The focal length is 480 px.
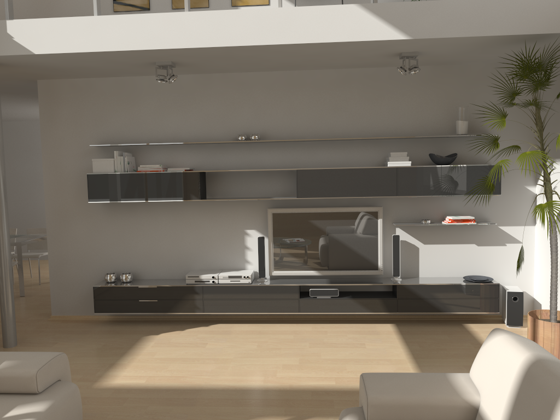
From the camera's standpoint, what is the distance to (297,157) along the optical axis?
5.23 meters

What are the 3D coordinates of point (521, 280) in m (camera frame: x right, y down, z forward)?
(2.58, 0.76, 5.18)

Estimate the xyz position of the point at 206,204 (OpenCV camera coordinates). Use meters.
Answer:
(-0.80, -0.06, 5.34)

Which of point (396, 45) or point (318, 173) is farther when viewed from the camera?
point (318, 173)

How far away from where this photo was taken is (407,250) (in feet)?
17.2

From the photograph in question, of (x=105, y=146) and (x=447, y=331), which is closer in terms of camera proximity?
(x=447, y=331)

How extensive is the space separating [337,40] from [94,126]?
2885 mm

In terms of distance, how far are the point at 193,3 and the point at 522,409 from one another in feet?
15.8

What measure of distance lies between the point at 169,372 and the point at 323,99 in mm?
3092

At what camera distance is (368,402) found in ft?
7.51

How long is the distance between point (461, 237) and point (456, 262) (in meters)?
0.28

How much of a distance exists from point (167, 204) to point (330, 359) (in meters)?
2.46

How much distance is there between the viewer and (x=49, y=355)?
2892 mm

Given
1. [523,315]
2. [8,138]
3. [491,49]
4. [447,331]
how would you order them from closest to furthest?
1. [491,49]
2. [447,331]
3. [523,315]
4. [8,138]

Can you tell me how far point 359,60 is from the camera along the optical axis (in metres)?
4.74

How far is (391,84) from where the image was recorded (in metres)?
5.10

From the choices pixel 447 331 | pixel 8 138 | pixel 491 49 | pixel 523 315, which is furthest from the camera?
pixel 8 138

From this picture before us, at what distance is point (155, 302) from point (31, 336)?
1.28 meters

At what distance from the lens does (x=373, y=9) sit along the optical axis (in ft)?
13.1

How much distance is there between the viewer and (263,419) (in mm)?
3225

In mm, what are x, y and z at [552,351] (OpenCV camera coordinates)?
(2310, 1200, 4117)

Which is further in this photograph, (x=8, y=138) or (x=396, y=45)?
(x=8, y=138)

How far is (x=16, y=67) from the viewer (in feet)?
15.5
